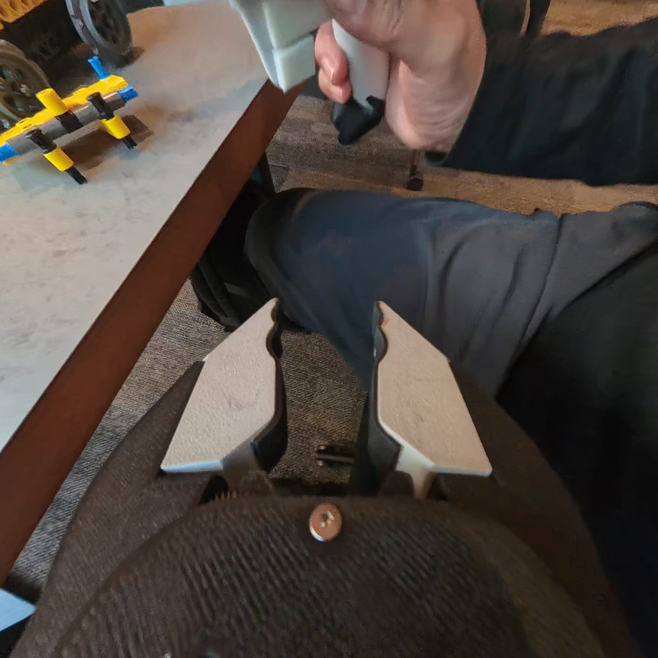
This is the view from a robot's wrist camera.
- true distance the surface at (117, 171) to the surface at (137, 58): 4.8 in.
- Euclidean distance the surface at (11, 492) to the surface at (650, 567): 8.5 in.
- the surface at (11, 492) depth: 3.8 in.
- camera range to the surface at (137, 58): 7.8 in.
- straight-line distance the surface at (397, 207) to the surface at (617, 578): 10.3 in.
